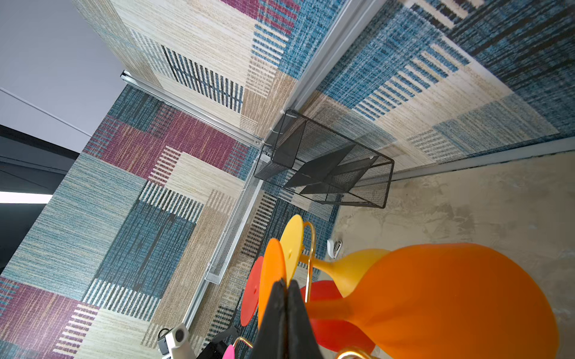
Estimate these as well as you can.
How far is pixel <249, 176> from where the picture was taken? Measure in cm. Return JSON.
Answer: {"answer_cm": 80.1}
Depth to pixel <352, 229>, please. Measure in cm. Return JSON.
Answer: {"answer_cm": 69.9}
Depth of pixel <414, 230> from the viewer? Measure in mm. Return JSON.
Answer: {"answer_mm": 478}
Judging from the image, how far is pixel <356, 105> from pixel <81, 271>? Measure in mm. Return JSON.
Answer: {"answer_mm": 932}
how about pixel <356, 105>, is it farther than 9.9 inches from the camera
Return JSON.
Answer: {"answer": true}
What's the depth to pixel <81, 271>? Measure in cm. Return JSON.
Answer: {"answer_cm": 63.8}
